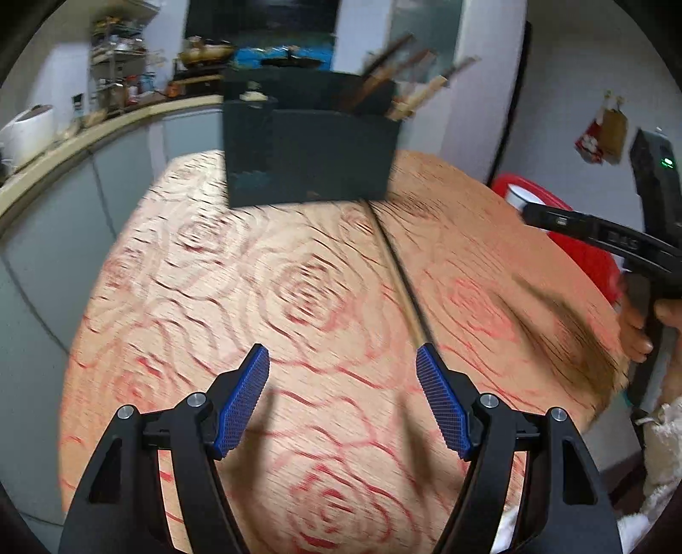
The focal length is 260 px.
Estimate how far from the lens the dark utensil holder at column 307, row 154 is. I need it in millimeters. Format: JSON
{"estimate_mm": 261}

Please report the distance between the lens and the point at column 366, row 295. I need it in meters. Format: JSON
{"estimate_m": 0.204}

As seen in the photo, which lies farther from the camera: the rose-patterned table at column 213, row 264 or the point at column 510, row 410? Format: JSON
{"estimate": "rose-patterned table at column 213, row 264"}

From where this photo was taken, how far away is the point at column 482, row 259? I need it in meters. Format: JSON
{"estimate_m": 0.269}

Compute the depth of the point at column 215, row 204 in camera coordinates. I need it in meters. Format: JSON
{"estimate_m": 0.286}

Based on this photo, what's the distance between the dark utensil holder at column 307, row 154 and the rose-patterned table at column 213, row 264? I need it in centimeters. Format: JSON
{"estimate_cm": 15.4}

